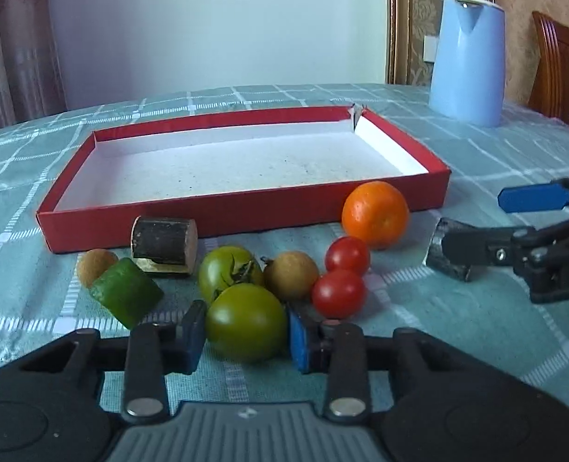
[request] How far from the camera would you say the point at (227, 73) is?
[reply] 113.2 cm
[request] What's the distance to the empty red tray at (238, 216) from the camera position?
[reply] 22.7 cm
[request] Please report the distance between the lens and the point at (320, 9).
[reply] 100.6 cm
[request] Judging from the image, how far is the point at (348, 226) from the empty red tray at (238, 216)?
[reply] 7.2 cm
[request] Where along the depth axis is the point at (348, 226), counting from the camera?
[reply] 22.2 cm
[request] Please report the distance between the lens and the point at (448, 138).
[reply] 44.2 cm
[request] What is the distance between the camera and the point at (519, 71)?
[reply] 100.2 cm
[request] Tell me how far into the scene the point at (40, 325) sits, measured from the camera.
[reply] 15.5 cm
